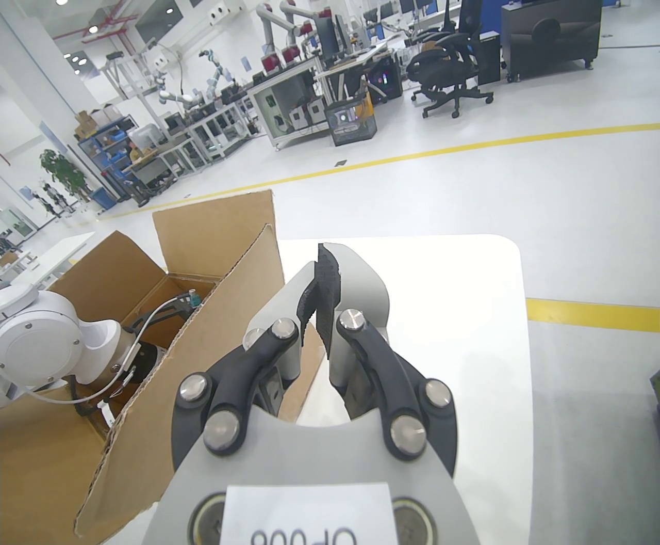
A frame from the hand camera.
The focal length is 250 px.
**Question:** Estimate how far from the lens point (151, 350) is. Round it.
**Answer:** 0.3 meters.

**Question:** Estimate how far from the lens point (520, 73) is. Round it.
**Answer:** 2.3 meters.

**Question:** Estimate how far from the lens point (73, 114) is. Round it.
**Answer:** 4.4 meters.

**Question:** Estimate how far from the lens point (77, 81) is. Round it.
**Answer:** 4.3 meters.

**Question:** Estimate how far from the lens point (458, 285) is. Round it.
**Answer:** 0.4 meters.

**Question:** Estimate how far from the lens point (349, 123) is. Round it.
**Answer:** 2.7 meters.

